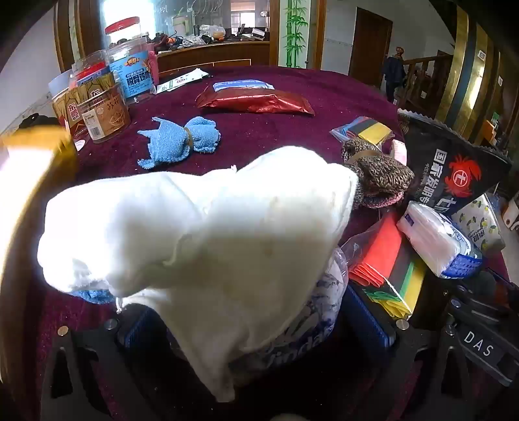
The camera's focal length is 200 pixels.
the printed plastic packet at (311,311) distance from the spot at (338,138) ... 18.7 cm
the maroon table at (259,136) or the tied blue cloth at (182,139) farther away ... the maroon table
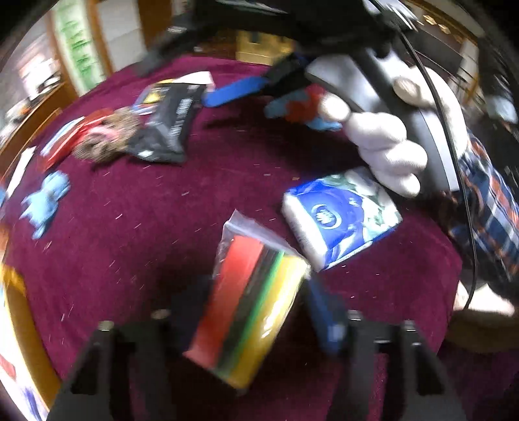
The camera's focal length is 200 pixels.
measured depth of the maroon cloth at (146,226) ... 13.2 cm
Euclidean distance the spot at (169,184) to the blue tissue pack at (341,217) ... 13.1 cm
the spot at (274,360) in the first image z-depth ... 6.2 cm
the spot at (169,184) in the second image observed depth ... 14.9 cm
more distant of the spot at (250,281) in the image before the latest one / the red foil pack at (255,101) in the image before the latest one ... the red foil pack at (255,101) in the image before the latest one
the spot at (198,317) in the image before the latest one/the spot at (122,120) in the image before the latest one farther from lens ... the spot at (122,120) in the image before the latest one
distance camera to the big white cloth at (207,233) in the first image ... 6.8 cm
